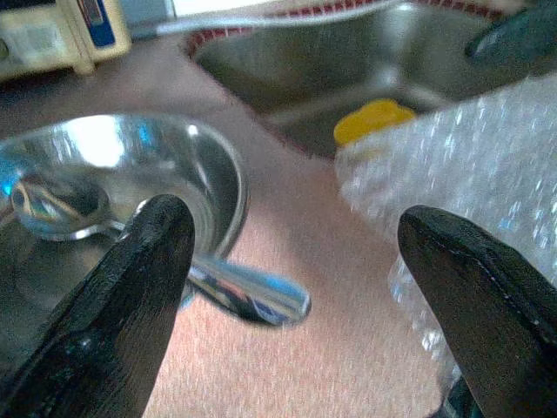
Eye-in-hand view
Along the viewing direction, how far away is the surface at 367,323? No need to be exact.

15 cm

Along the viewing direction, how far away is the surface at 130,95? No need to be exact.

30 cm

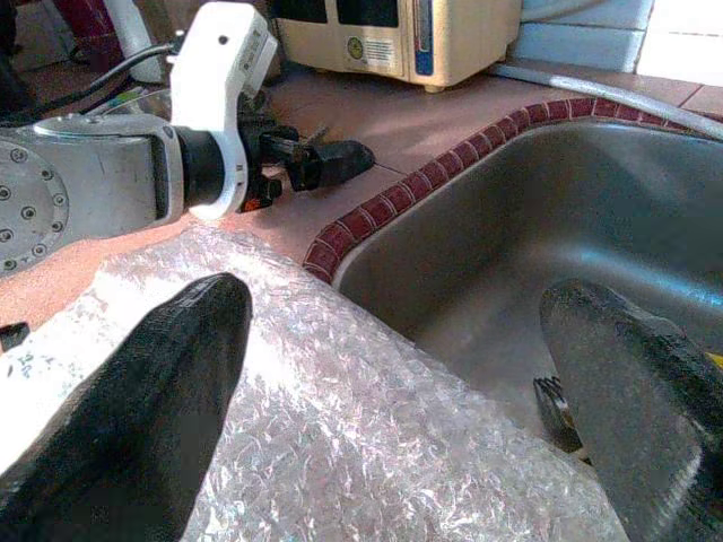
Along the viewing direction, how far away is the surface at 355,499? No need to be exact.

13 cm

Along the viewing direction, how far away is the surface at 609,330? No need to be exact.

8 cm

